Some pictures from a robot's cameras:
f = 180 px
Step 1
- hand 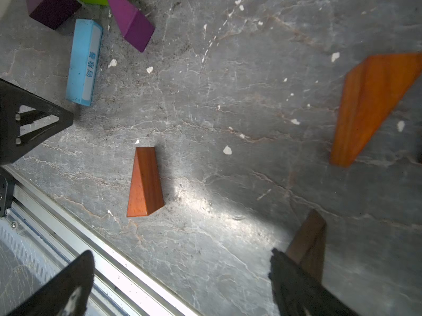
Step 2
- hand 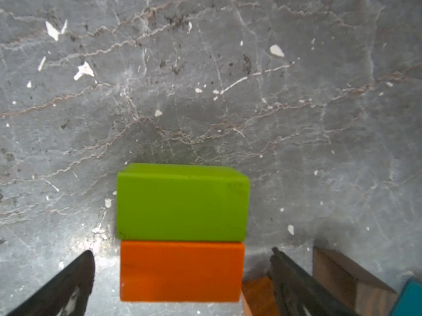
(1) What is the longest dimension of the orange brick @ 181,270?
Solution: About 5.8 cm, I think.
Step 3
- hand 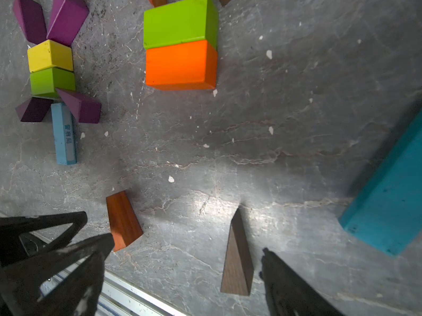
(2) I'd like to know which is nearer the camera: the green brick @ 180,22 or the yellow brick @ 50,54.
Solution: Going with the green brick.
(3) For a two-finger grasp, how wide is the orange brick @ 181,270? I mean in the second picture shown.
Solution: Just about 2.8 cm.
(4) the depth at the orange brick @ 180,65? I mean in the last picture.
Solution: The camera is 14.9 cm from the orange brick @ 180,65.
